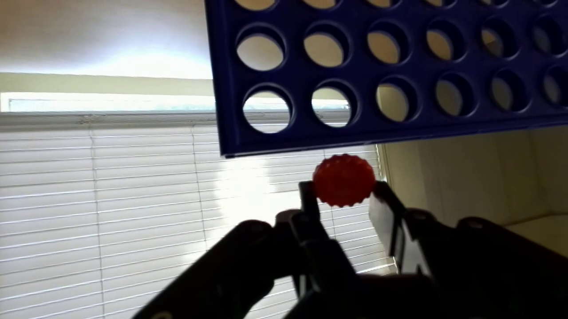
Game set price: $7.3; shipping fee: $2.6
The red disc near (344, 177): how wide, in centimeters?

3.0 cm

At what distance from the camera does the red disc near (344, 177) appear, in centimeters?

15.7 cm

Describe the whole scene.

A dark gripper holds a red disc with a ridged edge just below a blue board full of round holes. Behind it, bright daylight comes through a window with white horizontal blinds. The wall to the right is in shadow.

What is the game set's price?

$7.3

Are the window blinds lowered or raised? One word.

Lowered

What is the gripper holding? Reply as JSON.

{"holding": "red disc"}

